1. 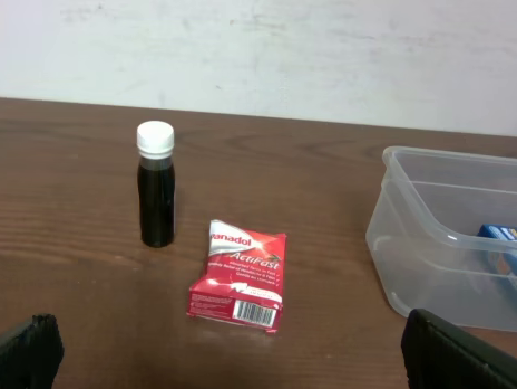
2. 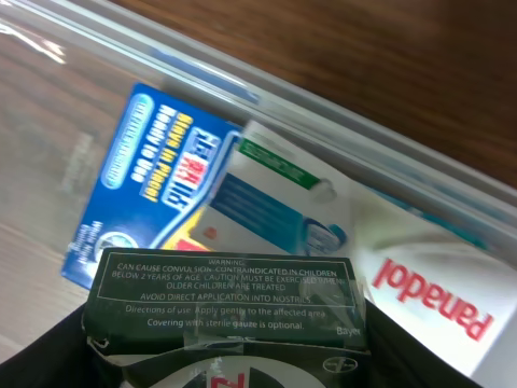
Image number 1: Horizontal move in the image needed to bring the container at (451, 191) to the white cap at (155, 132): left.
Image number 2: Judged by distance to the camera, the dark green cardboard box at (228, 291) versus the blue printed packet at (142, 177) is closer.
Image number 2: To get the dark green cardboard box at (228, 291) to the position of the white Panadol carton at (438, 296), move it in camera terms 0.07 meters to the right, 0.01 meters down and 0.04 meters forward.
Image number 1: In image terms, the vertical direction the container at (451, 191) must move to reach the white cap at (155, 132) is up.
